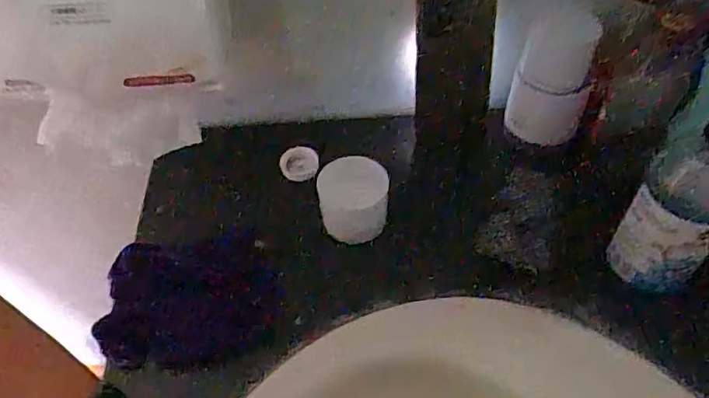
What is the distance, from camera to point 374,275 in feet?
1.798

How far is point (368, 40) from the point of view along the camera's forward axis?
0.548 meters

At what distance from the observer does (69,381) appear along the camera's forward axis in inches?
12.45

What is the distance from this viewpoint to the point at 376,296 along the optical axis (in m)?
0.551

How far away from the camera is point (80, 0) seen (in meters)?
0.416

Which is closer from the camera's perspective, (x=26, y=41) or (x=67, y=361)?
(x=67, y=361)

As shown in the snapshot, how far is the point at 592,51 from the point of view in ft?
1.729

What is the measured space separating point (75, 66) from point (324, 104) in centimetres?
25.9

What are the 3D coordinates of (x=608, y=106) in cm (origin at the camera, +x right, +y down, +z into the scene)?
(25.3, -9.3, 55.1)

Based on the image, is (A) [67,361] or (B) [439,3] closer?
(A) [67,361]

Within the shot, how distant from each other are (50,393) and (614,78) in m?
0.531

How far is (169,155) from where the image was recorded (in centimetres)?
54.2

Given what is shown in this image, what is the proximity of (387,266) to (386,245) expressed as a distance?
0.075 ft

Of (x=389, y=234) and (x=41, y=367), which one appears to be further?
(x=389, y=234)

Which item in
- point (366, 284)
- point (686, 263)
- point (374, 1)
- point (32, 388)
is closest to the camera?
point (32, 388)

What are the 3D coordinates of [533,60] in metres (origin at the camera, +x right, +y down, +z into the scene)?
(0.177, -0.137, 0.545)

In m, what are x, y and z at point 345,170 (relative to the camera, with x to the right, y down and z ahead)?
(-0.008, -0.027, 0.519)

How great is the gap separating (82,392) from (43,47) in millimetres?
279

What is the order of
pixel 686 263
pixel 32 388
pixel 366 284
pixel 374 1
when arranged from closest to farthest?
pixel 32 388 < pixel 686 263 < pixel 374 1 < pixel 366 284

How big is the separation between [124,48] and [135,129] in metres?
0.089

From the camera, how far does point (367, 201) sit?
52.0cm

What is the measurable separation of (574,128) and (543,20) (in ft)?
0.414

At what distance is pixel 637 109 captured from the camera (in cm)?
54.4
